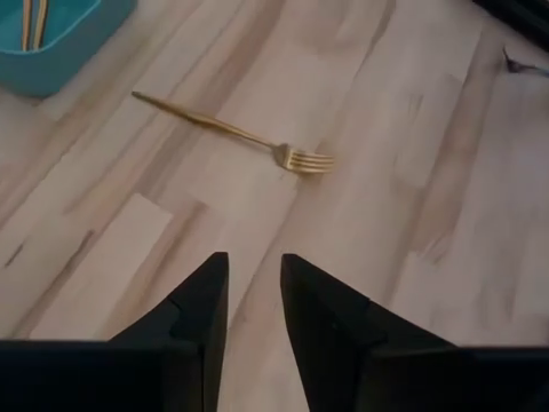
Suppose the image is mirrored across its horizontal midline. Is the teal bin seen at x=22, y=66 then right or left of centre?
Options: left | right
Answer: left
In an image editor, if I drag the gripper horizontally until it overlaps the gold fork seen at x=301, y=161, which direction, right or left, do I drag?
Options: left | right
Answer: right
